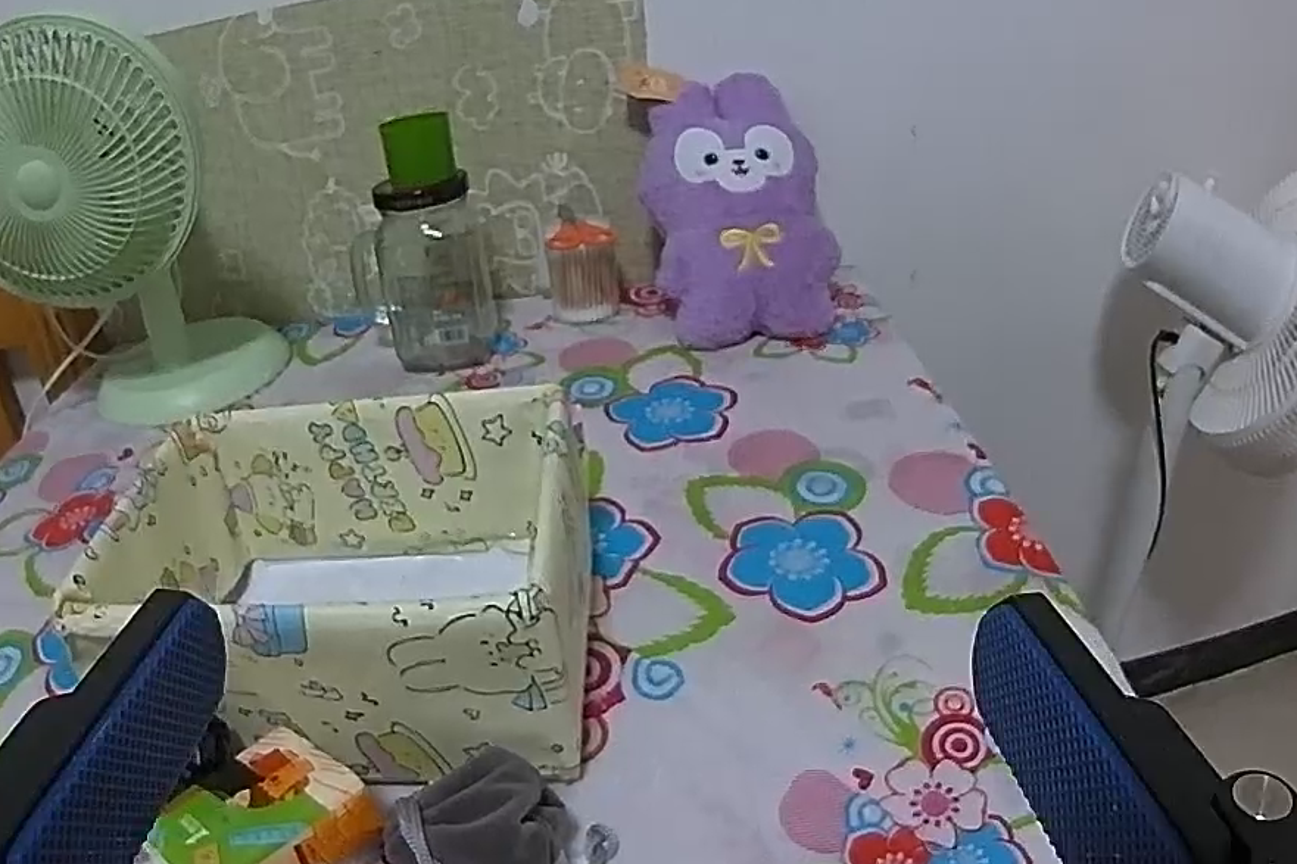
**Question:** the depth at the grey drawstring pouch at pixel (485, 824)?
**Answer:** 25 cm

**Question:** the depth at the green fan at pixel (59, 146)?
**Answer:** 51 cm

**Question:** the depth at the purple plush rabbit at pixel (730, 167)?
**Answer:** 67 cm

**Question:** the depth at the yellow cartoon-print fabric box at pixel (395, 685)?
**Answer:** 29 cm

